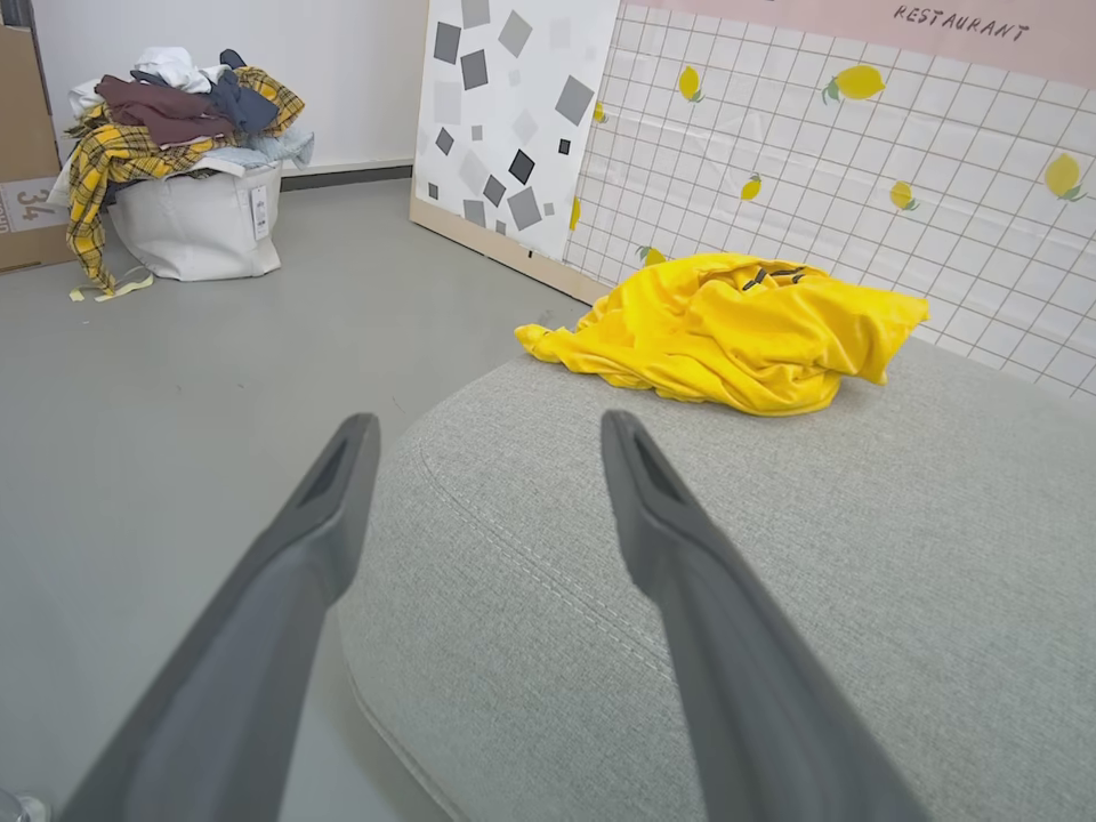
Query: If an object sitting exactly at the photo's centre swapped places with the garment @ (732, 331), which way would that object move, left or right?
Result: right
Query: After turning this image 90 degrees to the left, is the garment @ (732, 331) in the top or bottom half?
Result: top
